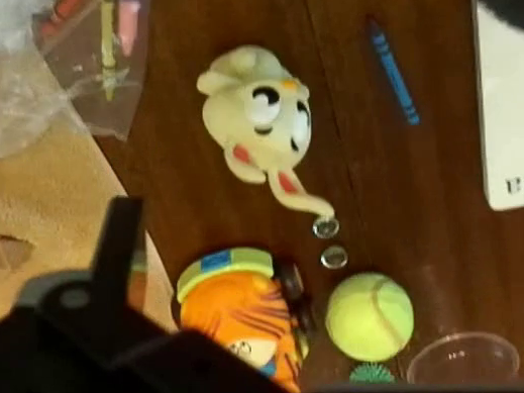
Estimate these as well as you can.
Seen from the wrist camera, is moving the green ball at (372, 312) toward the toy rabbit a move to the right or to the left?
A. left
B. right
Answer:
A
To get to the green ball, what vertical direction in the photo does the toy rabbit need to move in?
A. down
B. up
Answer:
A
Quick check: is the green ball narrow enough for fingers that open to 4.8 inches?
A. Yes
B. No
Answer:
A
